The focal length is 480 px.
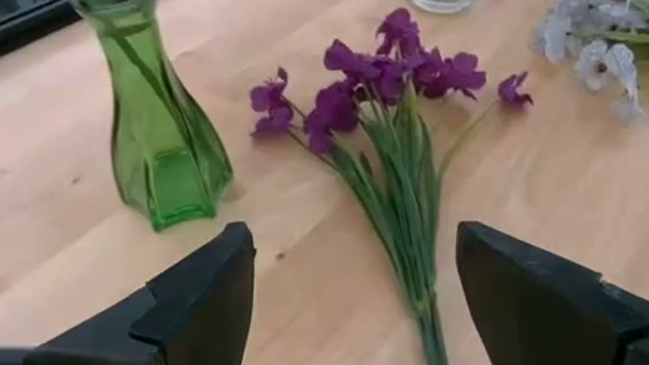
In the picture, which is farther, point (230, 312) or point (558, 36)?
point (558, 36)

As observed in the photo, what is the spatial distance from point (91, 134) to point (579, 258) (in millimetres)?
303

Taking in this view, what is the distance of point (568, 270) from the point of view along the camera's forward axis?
79 millimetres

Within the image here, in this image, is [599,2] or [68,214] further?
[599,2]

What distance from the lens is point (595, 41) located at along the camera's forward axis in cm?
34.7

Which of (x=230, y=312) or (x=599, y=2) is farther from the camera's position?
(x=599, y=2)

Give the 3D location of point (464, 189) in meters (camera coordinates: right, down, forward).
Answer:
(0.083, 0.004, 0.287)

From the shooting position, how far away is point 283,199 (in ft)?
0.913

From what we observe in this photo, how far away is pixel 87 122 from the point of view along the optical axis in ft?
1.039

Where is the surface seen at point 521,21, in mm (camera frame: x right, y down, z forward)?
(170, -139, 411)

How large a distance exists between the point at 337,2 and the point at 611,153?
0.836 feet

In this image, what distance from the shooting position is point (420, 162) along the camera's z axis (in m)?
0.288

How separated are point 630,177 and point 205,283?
0.302m

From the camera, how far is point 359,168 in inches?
11.02

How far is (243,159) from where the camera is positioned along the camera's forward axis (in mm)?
298

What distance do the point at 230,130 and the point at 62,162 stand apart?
107 mm

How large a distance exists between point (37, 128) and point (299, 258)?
0.205m

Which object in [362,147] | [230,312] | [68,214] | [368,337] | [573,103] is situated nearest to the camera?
[230,312]

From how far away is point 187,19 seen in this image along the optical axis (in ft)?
1.326

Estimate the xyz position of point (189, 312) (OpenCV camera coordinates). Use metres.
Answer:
(-0.019, 0.018, 0.067)

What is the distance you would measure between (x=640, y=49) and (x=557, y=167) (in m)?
0.131

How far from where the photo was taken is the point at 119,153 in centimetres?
24.9

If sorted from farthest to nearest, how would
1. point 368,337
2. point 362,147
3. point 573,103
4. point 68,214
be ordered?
point 573,103 > point 362,147 > point 68,214 > point 368,337
